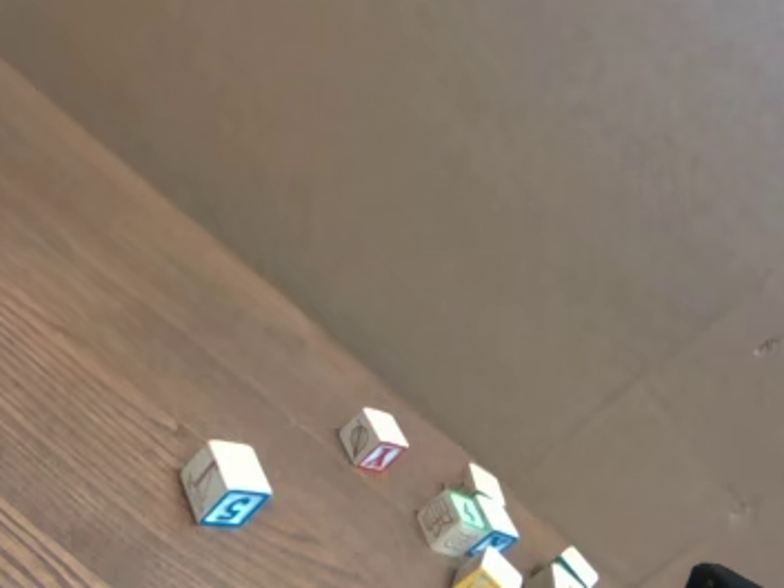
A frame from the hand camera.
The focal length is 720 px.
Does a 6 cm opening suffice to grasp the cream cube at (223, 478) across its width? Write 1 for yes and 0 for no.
1
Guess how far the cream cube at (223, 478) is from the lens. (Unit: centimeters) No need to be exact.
Somewhere near 35 cm.
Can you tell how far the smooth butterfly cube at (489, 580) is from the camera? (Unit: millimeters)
445 mm, roughly.
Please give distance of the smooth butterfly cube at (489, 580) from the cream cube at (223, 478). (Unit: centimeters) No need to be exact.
Somewhere around 20 cm.
